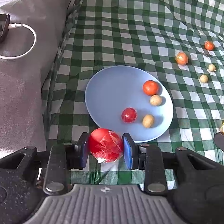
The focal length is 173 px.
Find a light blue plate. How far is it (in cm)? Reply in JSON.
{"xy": [109, 89], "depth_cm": 38.9}
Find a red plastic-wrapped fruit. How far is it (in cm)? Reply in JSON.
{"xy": [105, 144], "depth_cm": 12.8}
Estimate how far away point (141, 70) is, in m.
0.419
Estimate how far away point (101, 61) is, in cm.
44.9
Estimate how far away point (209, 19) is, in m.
0.633
